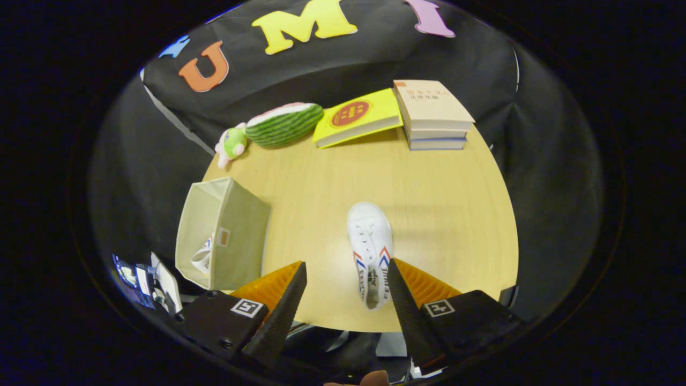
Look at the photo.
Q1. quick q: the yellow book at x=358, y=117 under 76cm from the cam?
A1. Yes.

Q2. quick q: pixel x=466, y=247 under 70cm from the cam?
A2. Yes.

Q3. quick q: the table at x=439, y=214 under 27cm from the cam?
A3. No.

